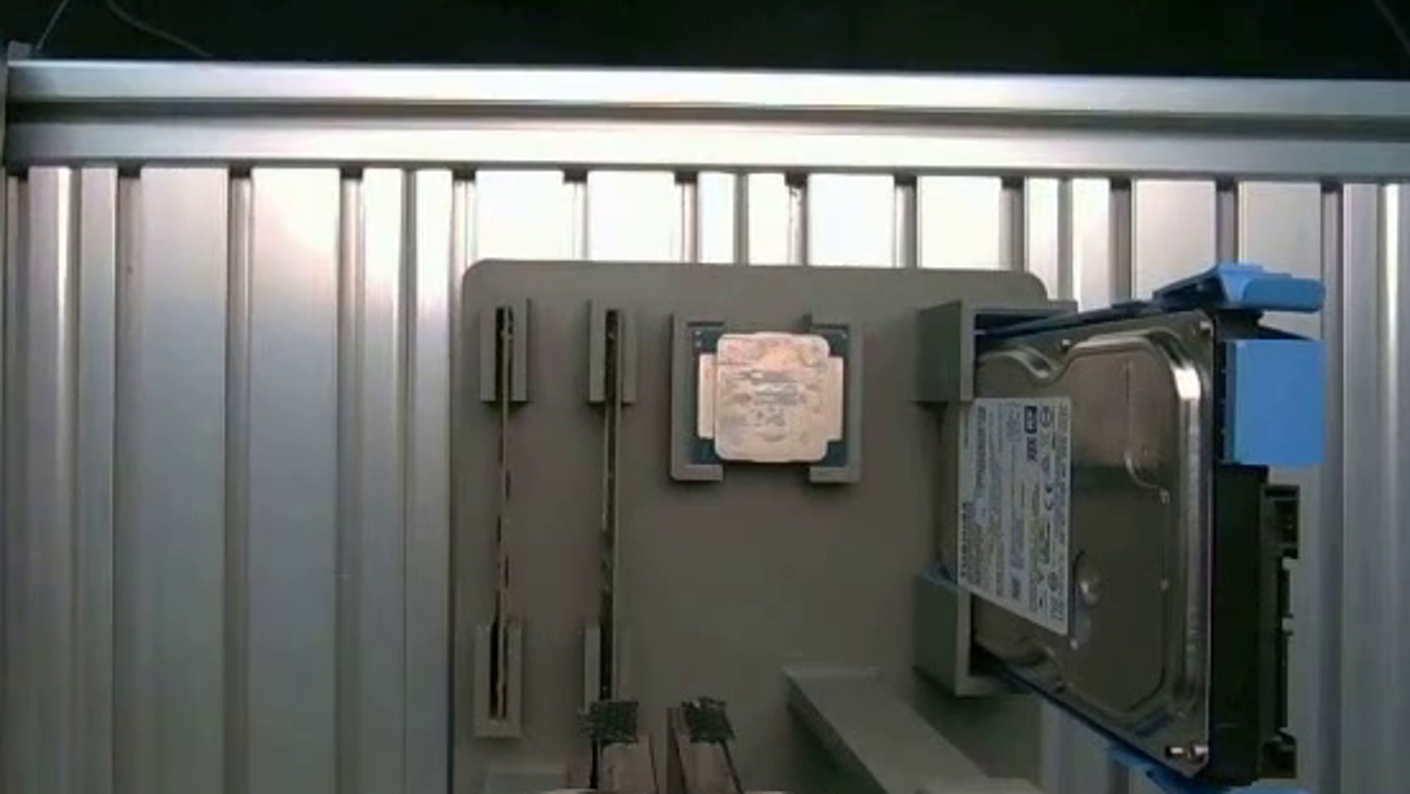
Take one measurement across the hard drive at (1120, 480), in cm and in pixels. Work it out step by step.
Physical span ≈ 10.1 cm
Opposite edges: (1120, 317), (1120, 739)
Span in pixels = 739 − 317 = 422 px
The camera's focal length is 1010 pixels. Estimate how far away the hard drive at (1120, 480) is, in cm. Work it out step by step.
Depth = focal length × physical span / span in pixels = 1010 × 10.1 / 422 = 24.2 cm
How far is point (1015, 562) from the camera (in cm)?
28.8
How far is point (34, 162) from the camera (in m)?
0.358
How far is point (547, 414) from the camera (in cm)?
35.2
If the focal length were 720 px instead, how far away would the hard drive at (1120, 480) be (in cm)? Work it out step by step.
Depth = focal length × physical span / span in pixels = 720 × 10.1 / 422 = 17.2 cm
